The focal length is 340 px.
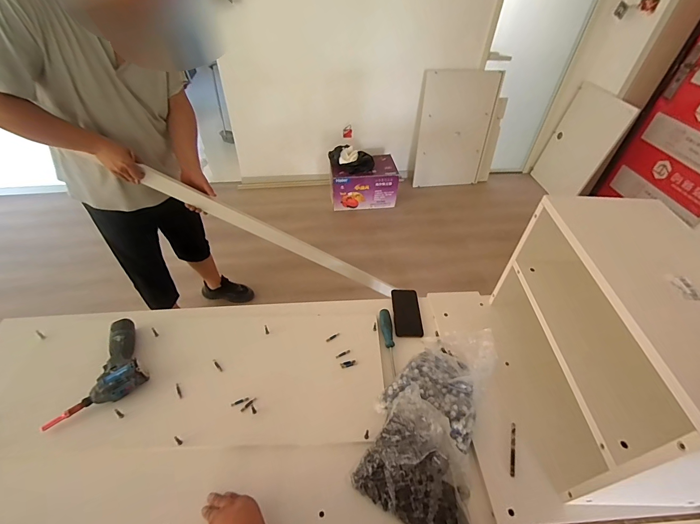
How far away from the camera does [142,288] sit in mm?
1649

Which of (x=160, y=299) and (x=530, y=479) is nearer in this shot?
(x=530, y=479)

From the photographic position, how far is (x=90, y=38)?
3.271 ft

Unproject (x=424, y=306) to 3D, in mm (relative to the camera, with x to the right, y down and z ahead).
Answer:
(222, 133, 1002)

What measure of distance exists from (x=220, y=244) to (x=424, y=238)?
151.6 cm

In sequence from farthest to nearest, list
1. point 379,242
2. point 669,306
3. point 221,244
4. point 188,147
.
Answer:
point 379,242 > point 221,244 > point 188,147 > point 669,306

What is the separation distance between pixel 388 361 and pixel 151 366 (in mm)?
608

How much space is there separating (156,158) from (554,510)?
1.534m

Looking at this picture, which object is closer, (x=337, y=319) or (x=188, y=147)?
(x=337, y=319)

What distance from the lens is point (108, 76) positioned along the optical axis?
105.8cm

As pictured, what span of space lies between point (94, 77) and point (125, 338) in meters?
0.806

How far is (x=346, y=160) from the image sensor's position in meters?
2.686

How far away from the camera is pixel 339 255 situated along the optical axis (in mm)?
2457

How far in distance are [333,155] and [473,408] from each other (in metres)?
2.363

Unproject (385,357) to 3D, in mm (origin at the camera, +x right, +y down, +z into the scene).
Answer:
(94, 251, 883)

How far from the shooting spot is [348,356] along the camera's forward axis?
873 millimetres

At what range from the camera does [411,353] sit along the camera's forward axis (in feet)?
2.918

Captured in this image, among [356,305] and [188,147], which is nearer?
[356,305]

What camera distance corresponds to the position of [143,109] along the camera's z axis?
118.8 centimetres

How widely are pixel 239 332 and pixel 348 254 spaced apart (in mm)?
1602

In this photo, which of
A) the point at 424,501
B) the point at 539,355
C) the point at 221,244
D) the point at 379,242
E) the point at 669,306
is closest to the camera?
the point at 669,306

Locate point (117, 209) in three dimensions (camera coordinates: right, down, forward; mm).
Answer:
(-923, -207, 1336)

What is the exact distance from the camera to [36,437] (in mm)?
829
